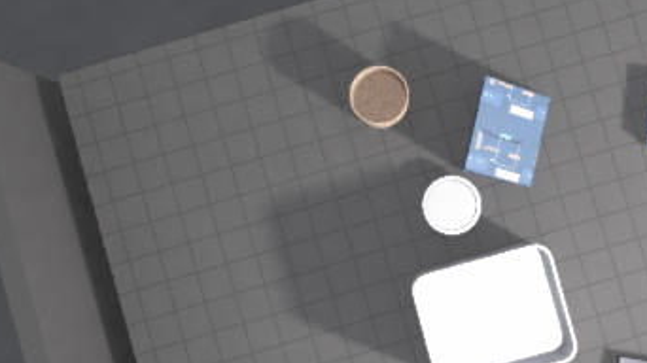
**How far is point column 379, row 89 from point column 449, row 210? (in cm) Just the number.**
14.3

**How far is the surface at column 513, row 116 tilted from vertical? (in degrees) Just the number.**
53

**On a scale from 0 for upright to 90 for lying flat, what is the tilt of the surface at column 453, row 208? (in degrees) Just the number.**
90

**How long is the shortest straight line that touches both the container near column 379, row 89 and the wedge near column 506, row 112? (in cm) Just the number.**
6.9

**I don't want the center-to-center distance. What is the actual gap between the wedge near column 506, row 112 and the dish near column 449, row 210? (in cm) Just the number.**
0.8

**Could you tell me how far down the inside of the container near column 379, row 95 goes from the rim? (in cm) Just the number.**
4.4

